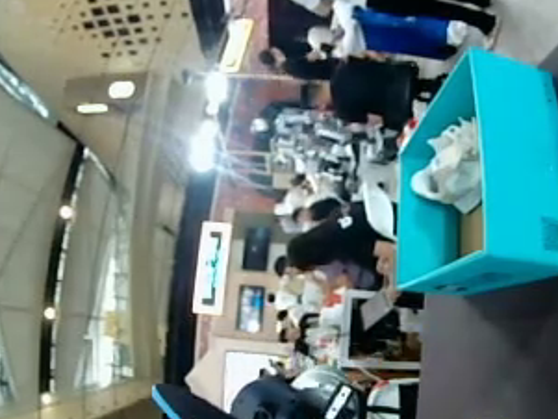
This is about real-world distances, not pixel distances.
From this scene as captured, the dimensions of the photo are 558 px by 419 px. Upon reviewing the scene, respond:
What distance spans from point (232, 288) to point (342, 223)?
4.878 m

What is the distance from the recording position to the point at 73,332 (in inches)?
225.55

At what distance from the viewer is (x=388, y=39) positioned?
2.837 meters

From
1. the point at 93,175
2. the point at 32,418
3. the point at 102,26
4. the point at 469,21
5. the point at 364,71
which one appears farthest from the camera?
the point at 93,175

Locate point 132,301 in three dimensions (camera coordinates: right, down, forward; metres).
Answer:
(-2.817, 1.603, 6.910)

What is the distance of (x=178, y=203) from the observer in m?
6.969

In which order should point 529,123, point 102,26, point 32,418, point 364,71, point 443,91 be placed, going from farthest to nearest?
point 102,26 → point 32,418 → point 364,71 → point 443,91 → point 529,123

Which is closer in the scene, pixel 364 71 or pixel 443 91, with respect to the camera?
pixel 443 91

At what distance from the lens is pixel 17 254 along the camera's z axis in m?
4.861

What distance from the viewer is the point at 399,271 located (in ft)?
2.374

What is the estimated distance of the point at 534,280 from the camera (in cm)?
46.0

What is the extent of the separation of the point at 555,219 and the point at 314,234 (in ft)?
5.828

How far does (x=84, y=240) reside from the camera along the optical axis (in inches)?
243.54

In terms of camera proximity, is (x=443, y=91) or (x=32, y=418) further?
(x=32, y=418)

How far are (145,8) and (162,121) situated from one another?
6.739ft

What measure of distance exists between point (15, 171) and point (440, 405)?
614.5 cm

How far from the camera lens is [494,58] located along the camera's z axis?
0.456m

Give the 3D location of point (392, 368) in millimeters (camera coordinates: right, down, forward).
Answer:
(767, 1078, 2434)

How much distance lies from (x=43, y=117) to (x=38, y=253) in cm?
216.7

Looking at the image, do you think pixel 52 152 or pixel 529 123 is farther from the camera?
pixel 52 152

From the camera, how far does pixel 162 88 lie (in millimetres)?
6360

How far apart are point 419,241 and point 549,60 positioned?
0.433 metres

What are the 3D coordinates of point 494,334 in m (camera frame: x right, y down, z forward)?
(0.355, 0.198, 0.551)
